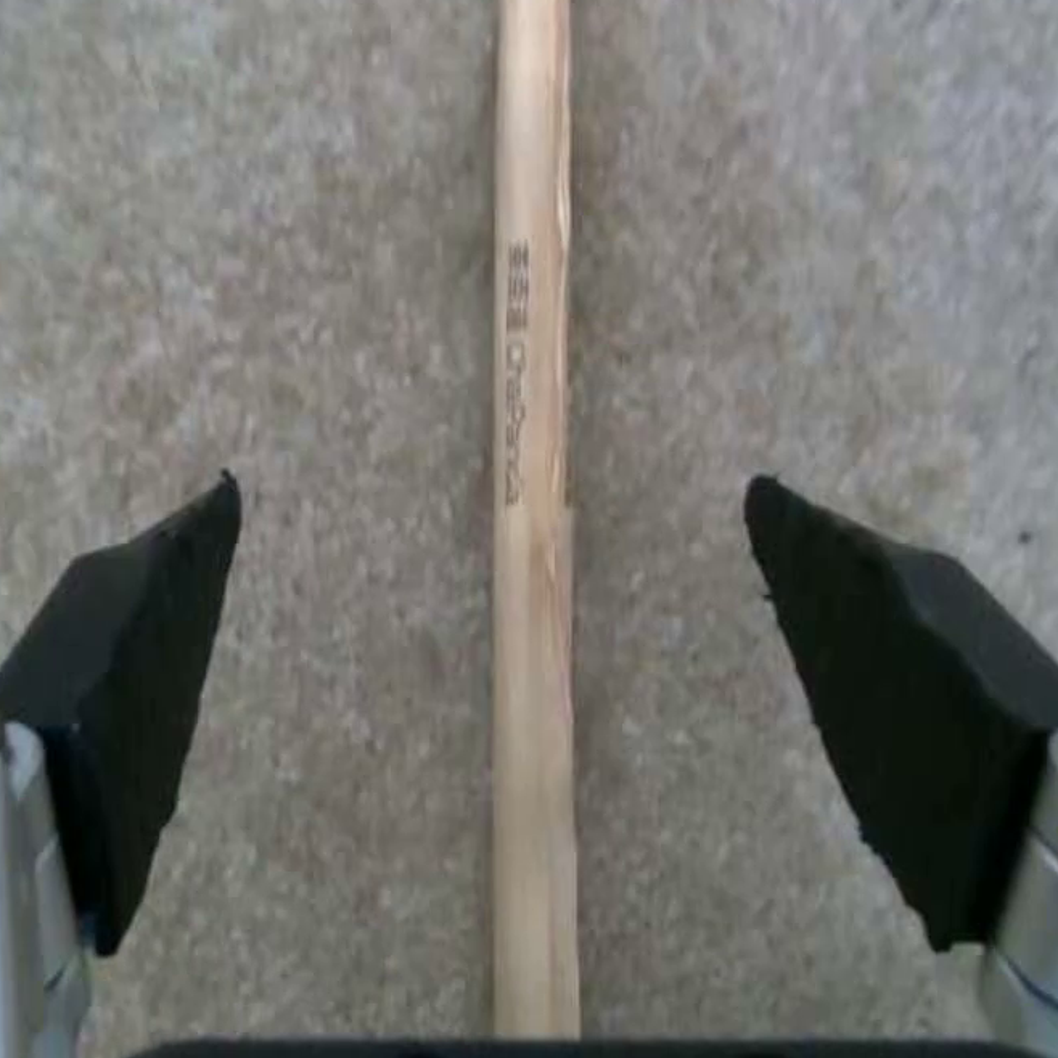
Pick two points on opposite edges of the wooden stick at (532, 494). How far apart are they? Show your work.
Physical size ~ 1.2 cm
Endpoints: (495, 494), (565, 494)
Size in pixels = 565 - 495 = 70 px
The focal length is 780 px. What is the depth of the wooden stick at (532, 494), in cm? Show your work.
Distance = focal length * physical size / size in pixels = 780 * 1.2 / 70 = 13.4 cm
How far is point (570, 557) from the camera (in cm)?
14.1
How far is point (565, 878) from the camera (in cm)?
13.9
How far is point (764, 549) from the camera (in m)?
0.13
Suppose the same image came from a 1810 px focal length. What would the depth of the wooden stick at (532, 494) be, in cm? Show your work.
Distance = focal length * physical size / size in pixels = 1810 * 1.2 / 70 = 31.0 cm
